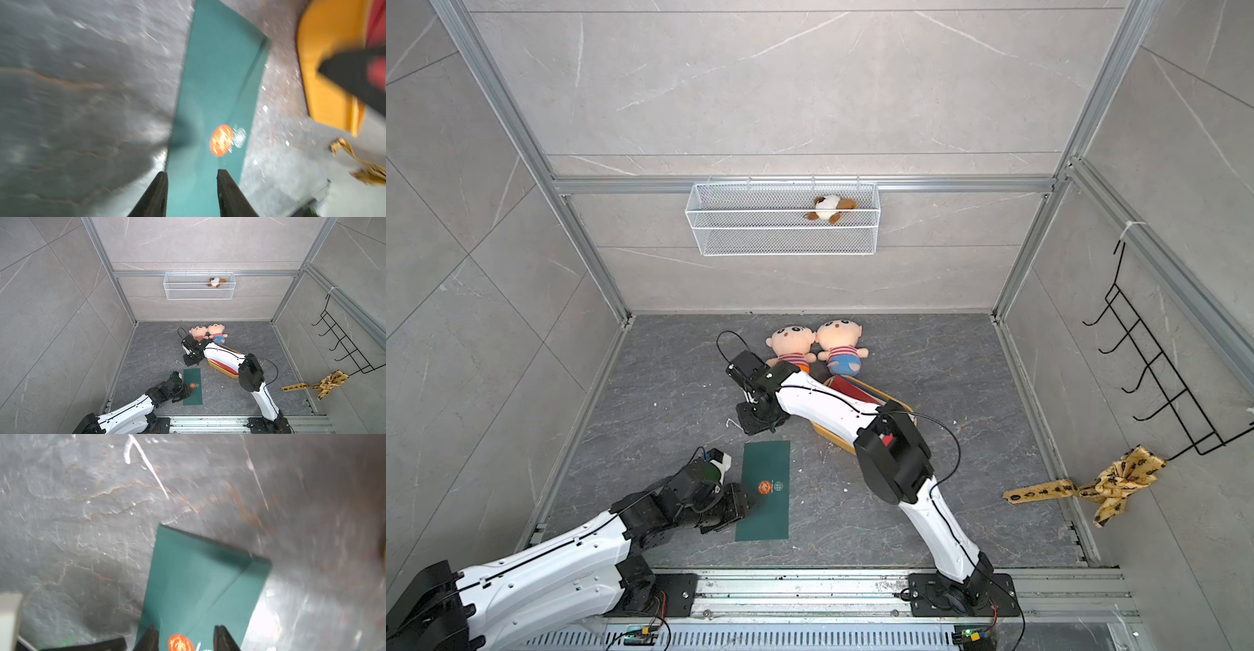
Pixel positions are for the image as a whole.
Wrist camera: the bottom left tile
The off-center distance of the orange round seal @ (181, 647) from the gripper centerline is 9mm to the left.
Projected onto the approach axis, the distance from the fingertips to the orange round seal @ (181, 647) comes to 44mm.
